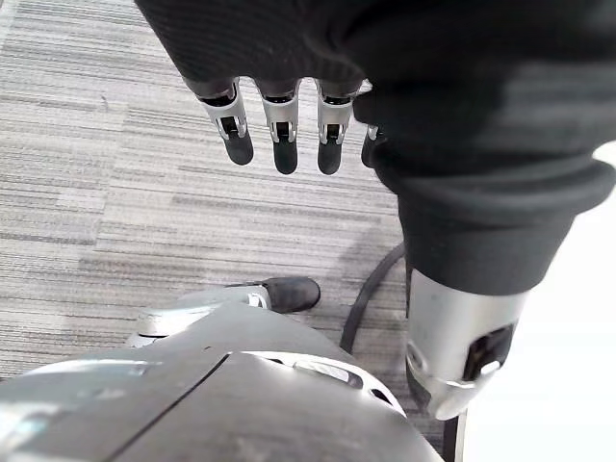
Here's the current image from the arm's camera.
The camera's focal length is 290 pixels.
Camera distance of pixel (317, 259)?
55.9 centimetres
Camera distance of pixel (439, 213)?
6.0 centimetres
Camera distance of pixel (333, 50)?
6.6 centimetres
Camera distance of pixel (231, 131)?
16.3 centimetres
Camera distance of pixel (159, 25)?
8.0 centimetres
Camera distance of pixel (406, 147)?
6.0 centimetres
